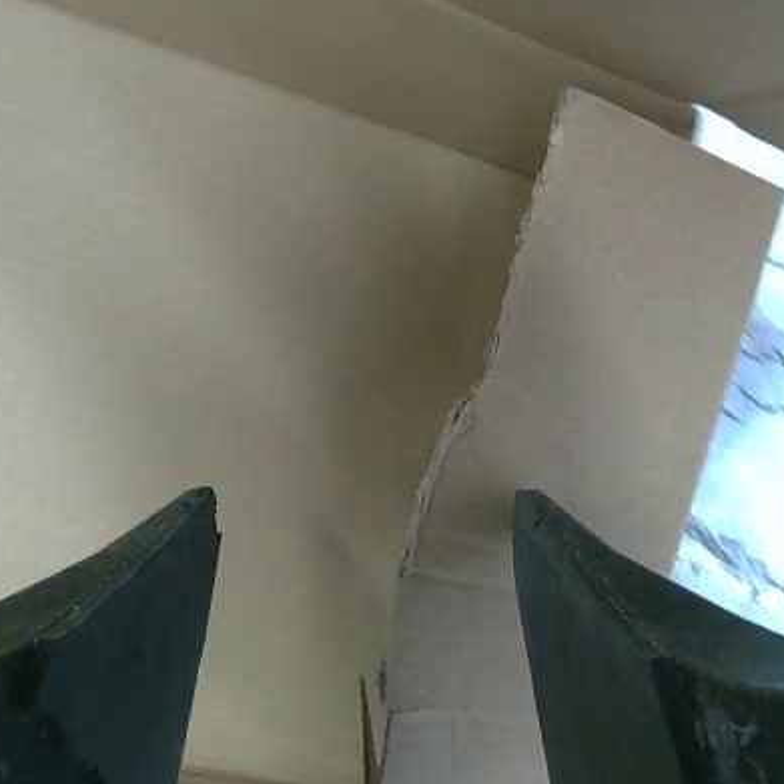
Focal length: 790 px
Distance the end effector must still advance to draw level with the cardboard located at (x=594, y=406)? Approx. 17 mm.
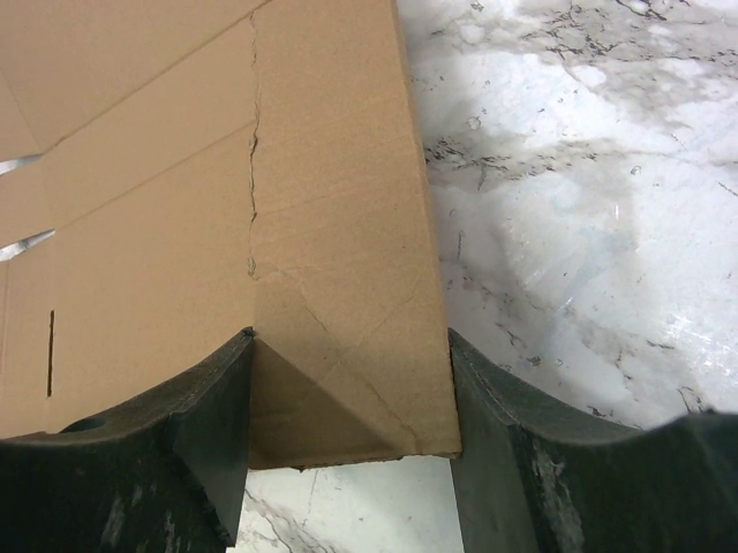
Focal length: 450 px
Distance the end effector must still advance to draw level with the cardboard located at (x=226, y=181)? Approx. 122 mm.
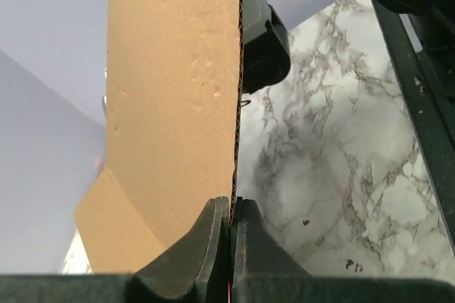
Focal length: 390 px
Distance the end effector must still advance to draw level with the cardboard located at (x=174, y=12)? Approx. 107 mm.
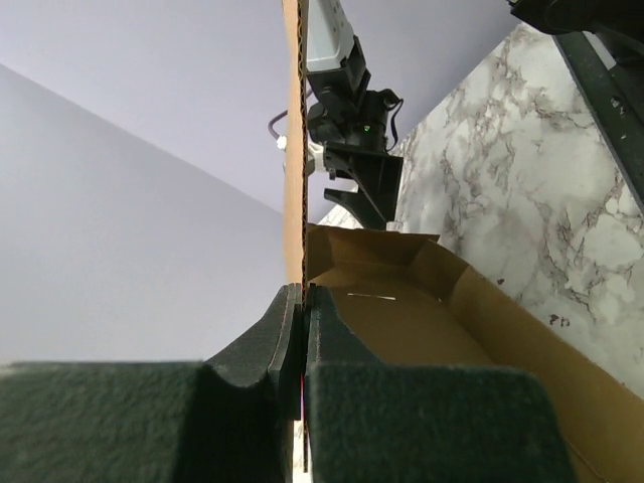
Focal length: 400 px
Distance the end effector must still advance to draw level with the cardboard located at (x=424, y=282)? Approx. 184 mm.
